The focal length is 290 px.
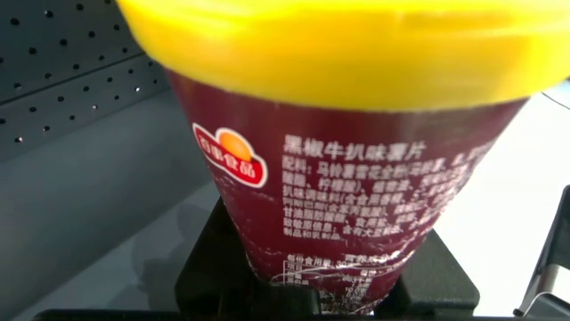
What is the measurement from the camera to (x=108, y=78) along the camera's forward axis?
0.316 m

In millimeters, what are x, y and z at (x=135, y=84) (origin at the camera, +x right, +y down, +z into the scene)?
(-175, -92, 342)

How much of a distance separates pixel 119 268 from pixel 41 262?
58 mm

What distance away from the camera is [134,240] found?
24.8 cm

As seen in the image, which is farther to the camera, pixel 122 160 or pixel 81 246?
pixel 122 160

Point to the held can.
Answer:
[356,205]

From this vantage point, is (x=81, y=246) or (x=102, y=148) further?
(x=102, y=148)

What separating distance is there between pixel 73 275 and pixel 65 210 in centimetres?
6.2

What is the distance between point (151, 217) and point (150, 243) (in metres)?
0.026

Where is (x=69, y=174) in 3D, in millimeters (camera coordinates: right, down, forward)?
(-208, 10, 280)

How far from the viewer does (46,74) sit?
273 mm

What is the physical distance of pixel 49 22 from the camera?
9.88 inches

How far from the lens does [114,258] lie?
0.236 metres

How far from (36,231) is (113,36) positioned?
0.640ft

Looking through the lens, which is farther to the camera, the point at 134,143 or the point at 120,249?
the point at 134,143

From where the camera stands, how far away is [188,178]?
298mm

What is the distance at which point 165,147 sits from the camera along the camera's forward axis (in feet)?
1.047

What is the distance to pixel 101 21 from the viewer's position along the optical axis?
0.919ft
